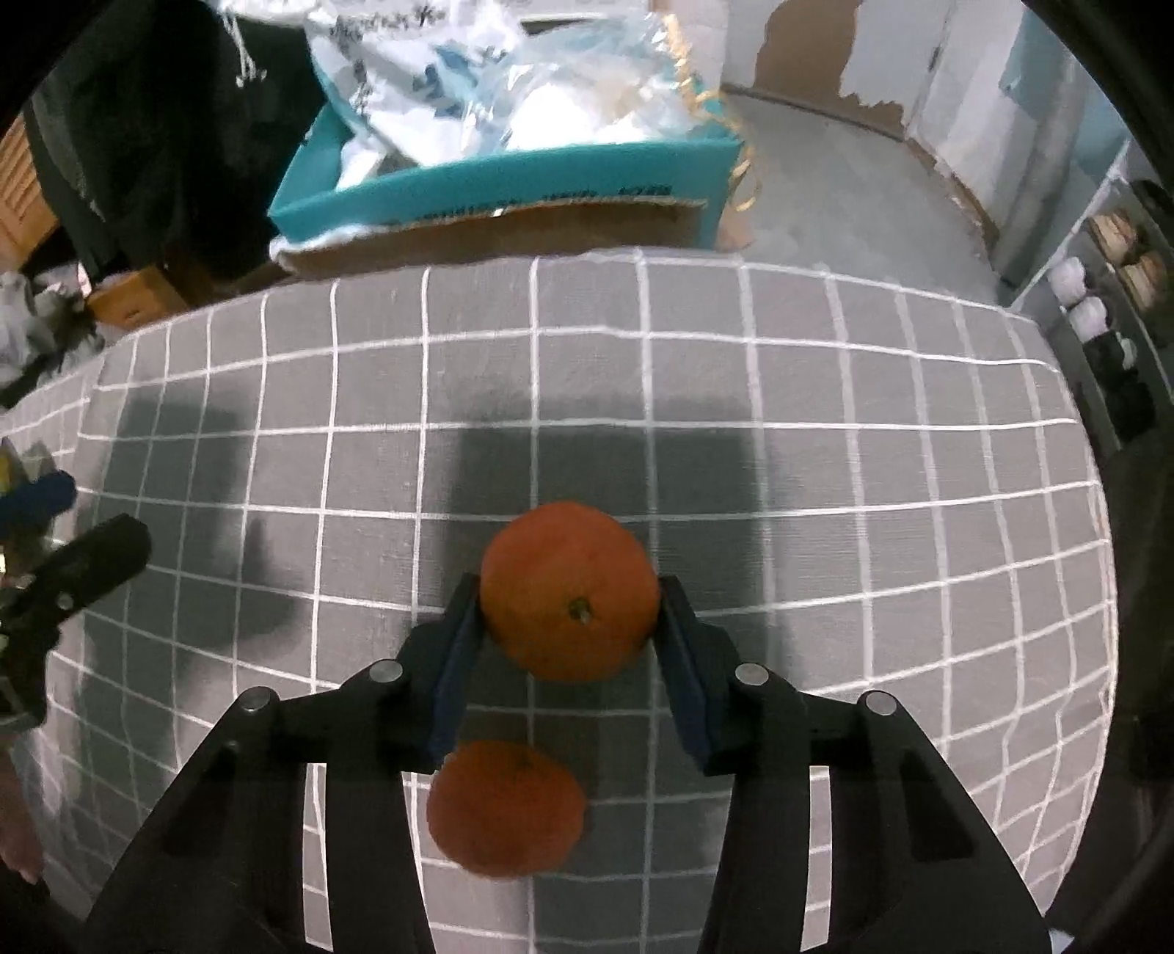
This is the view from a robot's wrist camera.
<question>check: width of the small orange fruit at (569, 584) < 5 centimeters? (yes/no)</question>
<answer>yes</answer>
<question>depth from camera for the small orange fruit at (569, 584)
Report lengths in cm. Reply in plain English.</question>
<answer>Depth: 9.1 centimeters.</answer>
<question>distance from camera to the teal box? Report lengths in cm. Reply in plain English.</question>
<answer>Maybe 25.4 centimeters.</answer>
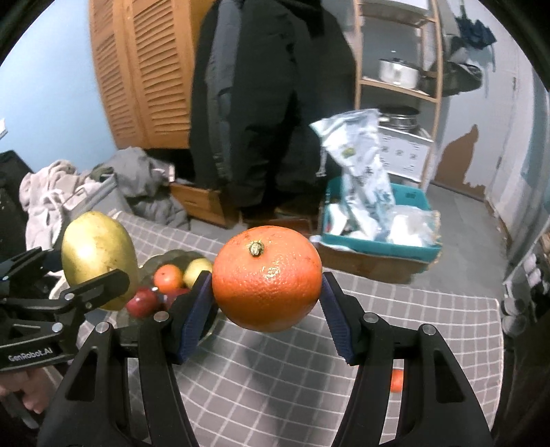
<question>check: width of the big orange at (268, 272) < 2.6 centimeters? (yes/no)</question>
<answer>no</answer>
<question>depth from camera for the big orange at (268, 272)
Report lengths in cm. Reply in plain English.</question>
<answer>Depth: 9.2 centimeters.</answer>
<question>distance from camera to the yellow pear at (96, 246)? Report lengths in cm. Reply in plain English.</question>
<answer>Maybe 11.0 centimeters.</answer>
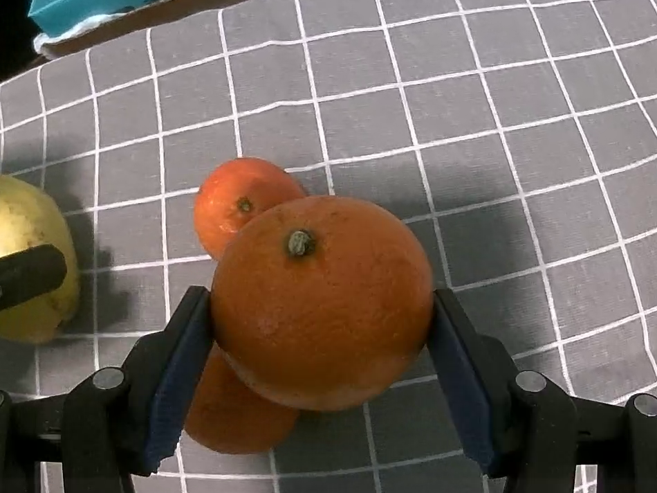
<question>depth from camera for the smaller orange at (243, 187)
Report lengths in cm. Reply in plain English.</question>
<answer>Depth: 14.8 centimeters.</answer>
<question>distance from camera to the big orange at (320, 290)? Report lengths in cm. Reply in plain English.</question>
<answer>Maybe 9.3 centimeters.</answer>
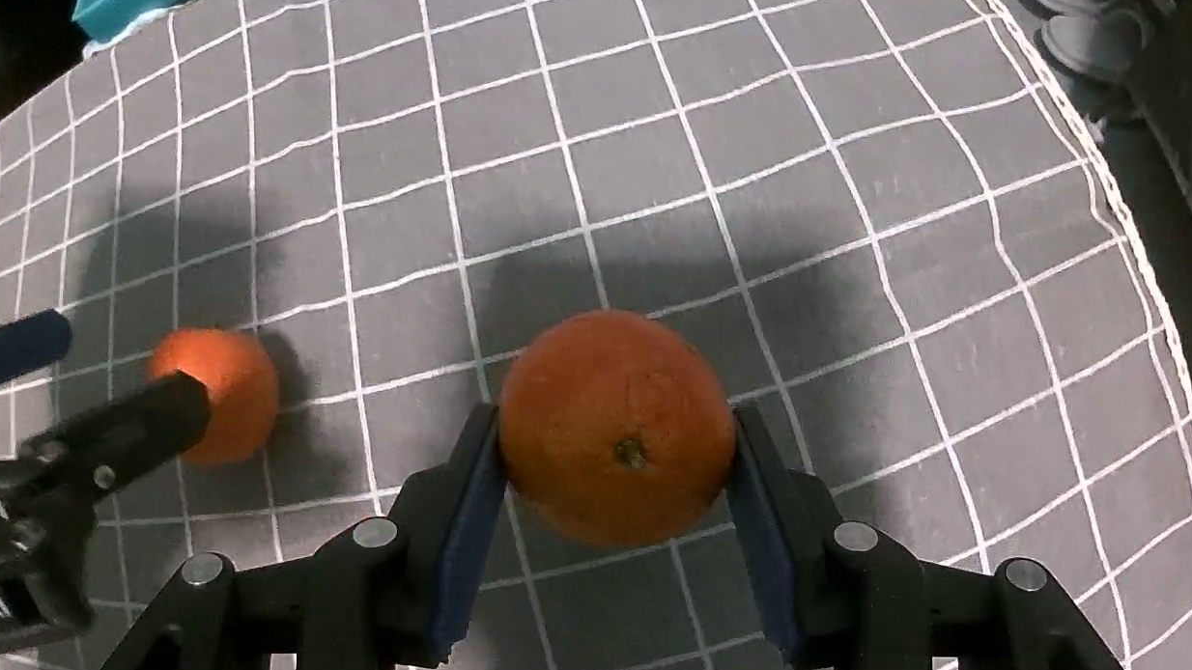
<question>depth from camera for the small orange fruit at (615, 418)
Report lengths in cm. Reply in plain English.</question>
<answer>Depth: 9.2 centimeters.</answer>
